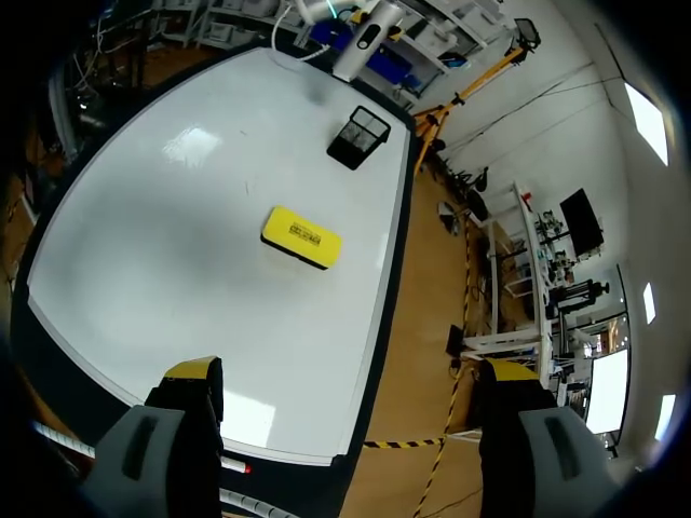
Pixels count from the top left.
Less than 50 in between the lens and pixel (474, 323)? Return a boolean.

False

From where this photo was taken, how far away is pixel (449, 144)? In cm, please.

Approximately 222.2 cm.

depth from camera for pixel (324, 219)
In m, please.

The camera is 0.359 m from pixel (324, 219).

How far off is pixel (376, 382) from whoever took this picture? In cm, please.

Roughly 32.5 cm.

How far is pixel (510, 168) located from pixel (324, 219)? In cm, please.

My estimate is 295.2 cm.

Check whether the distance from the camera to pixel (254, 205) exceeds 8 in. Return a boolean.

True

